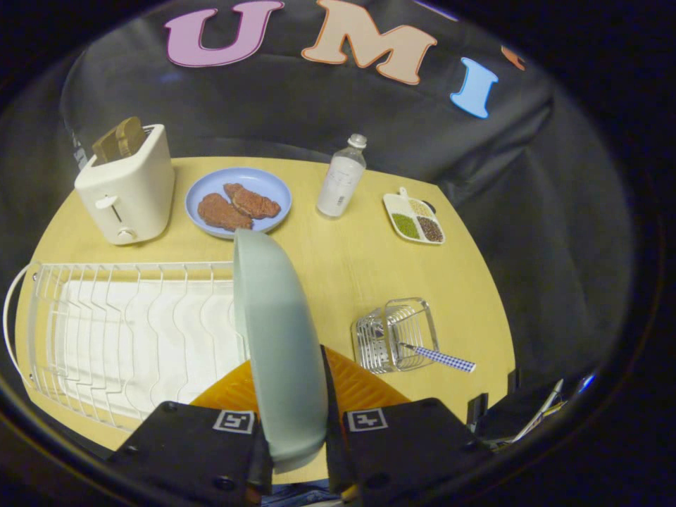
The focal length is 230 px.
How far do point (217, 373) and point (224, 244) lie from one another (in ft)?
0.78

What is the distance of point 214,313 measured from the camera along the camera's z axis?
26.6 cm

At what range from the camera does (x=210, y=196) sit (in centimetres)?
38.8

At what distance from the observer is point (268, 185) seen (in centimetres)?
46.5

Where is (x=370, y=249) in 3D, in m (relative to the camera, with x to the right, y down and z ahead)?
(0.064, -0.009, 0.455)

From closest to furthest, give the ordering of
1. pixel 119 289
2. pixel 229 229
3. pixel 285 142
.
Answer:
pixel 119 289
pixel 229 229
pixel 285 142

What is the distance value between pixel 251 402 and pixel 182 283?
0.28m

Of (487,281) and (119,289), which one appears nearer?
(119,289)

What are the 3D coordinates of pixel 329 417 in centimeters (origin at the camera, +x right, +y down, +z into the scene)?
(0.0, 7.0, 6.5)

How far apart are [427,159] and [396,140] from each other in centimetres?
14.5

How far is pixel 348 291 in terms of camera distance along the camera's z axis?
1.230 feet

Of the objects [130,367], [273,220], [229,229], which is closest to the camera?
[130,367]

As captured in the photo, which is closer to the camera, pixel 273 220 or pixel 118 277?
pixel 118 277

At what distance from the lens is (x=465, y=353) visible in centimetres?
37.1

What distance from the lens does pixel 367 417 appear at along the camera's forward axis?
61 millimetres

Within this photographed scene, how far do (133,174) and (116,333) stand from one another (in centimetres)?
25.2

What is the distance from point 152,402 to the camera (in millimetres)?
154

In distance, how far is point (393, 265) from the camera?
17.71 inches

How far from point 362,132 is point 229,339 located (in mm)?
735

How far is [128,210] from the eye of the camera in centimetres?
21.4

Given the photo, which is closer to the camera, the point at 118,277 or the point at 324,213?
the point at 118,277

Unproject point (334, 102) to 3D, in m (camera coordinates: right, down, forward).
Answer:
(0.014, -0.515, 0.546)

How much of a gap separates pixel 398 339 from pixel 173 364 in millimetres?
341
